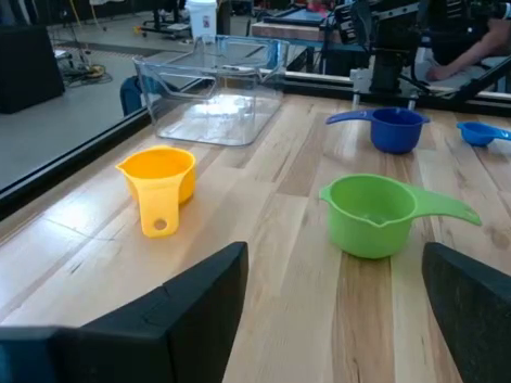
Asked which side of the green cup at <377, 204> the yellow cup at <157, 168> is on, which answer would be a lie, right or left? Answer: right
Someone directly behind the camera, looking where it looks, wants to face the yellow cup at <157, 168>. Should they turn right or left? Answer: left
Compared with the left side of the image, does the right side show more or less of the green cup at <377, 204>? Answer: more
